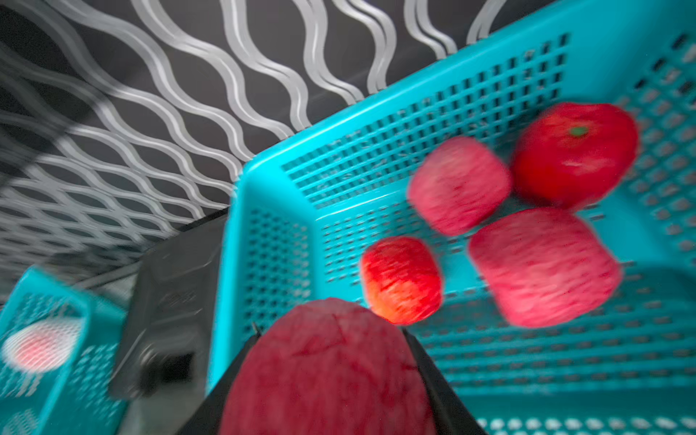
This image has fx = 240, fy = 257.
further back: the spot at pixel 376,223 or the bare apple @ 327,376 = the spot at pixel 376,223
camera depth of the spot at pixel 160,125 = 0.244m
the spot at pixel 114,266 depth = 0.535m
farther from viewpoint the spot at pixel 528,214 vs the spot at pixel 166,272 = the spot at pixel 166,272
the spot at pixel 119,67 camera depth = 0.195m
